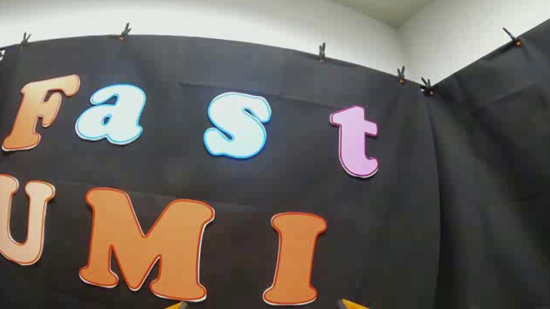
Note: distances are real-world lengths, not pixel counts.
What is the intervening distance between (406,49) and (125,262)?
2.885 meters

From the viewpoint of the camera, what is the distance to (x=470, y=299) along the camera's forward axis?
1.997ft

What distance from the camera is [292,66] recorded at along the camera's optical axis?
1.092 metres

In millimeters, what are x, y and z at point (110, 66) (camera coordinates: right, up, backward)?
(-626, 413, -922)

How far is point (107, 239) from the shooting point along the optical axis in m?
0.621

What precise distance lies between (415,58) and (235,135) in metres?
2.216

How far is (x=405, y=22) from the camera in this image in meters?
2.453

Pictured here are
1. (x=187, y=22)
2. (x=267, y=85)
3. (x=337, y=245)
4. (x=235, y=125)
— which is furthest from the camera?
(x=187, y=22)

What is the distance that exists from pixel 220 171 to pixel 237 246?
24.3cm

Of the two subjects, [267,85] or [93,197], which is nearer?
[93,197]

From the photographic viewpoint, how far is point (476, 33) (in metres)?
1.505

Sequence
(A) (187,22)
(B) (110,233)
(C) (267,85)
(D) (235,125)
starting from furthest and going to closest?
(A) (187,22) → (C) (267,85) → (D) (235,125) → (B) (110,233)

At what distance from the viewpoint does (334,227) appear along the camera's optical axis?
2.546 feet

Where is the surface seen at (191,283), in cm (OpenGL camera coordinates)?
(-21.1, -36.7, -62.0)

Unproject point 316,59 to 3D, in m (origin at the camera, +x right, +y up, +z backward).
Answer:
(0.176, 0.471, -1.155)

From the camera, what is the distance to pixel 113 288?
0.575 metres

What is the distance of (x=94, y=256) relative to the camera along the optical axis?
1.942ft

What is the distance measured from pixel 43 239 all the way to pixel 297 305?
76.4cm

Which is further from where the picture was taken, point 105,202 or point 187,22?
point 187,22

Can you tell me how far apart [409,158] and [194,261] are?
81.6cm

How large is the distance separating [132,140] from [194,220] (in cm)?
34.1

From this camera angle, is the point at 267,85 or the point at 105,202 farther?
the point at 267,85

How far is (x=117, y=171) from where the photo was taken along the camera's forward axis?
719 mm
